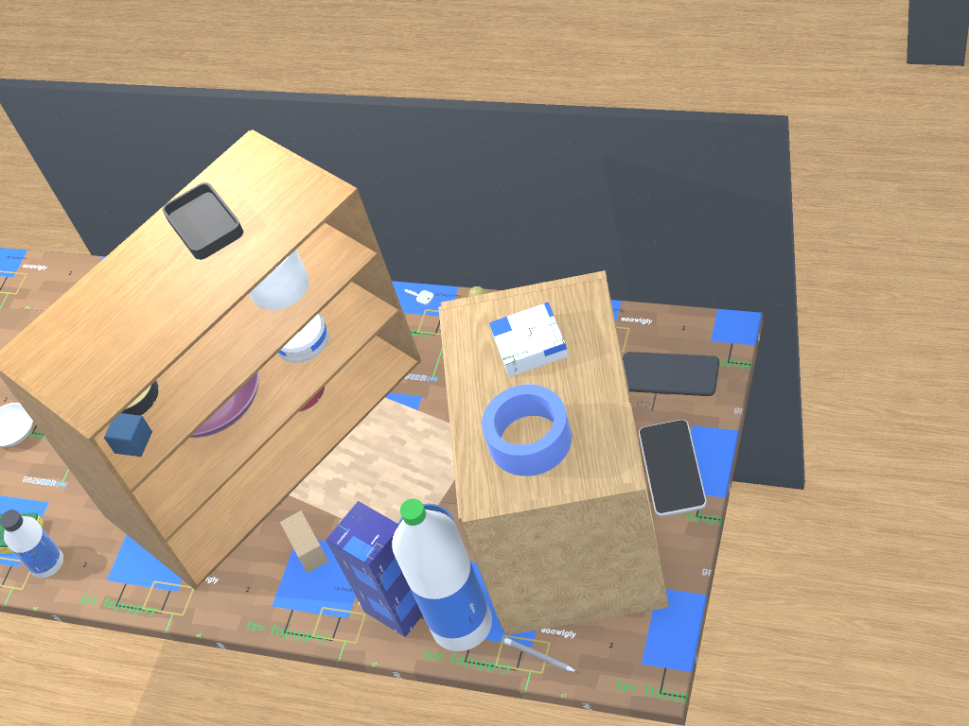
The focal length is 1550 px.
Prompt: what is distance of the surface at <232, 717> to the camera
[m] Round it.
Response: 3.2

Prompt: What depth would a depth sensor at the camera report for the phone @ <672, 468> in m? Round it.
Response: 2.2

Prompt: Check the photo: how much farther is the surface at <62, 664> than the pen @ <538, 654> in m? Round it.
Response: 1.2

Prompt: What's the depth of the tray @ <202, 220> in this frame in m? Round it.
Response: 2.2

